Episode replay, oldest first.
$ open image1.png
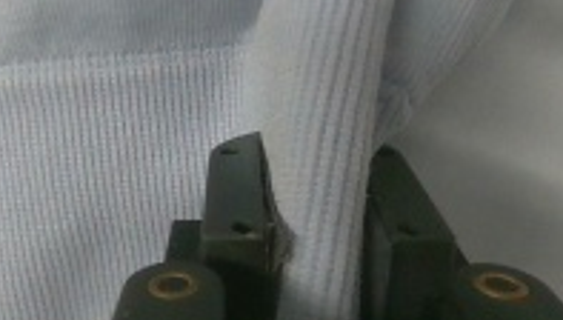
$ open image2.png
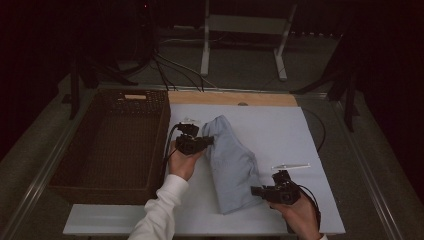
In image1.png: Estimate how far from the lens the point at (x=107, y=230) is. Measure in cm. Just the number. 11.7
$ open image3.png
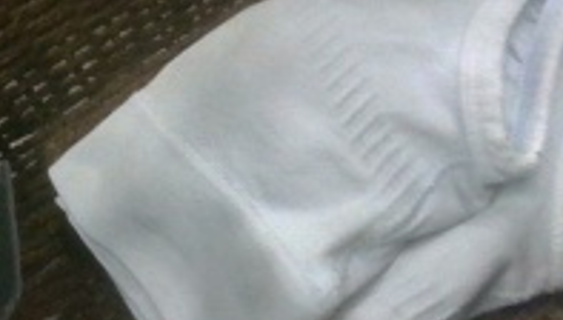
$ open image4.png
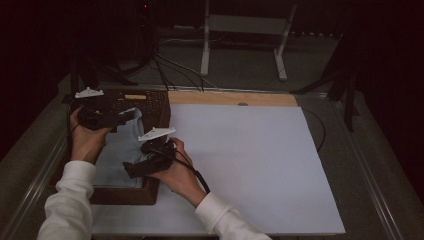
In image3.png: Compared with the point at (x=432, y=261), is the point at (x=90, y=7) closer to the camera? no
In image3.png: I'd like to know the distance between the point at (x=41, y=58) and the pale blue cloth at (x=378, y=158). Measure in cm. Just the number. 17.8
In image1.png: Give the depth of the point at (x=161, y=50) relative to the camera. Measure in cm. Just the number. 11.4
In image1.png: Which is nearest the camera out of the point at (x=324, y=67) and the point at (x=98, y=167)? point at (x=324, y=67)
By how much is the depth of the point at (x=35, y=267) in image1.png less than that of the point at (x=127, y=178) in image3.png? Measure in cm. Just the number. 13.0
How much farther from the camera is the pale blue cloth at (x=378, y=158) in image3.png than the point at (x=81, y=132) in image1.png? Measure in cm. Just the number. 10.0
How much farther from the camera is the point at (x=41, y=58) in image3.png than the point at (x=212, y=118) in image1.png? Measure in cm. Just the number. 17.9
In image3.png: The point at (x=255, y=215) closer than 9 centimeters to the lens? no
